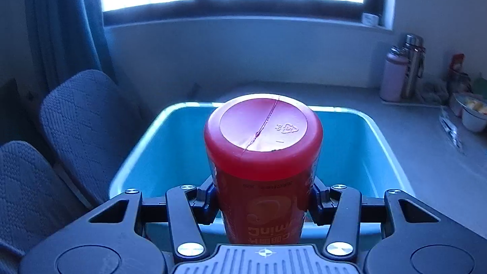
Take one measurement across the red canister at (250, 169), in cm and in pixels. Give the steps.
True span ≈ 4.0 cm
Opposite edges: (212, 169), (314, 169)
Span in pixels = 314 - 212 = 102 px
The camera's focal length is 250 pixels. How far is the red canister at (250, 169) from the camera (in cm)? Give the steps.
Distance = focal length × true span / span in pixels = 250 × 4.0 / 102 = 9.8 cm
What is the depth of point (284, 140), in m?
0.093
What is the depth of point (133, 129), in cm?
90.3
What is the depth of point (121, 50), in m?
0.936
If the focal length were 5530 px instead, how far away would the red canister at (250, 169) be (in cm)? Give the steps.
Distance = focal length × true span / span in pixels = 5530 × 4.0 / 102 = 216.9 cm
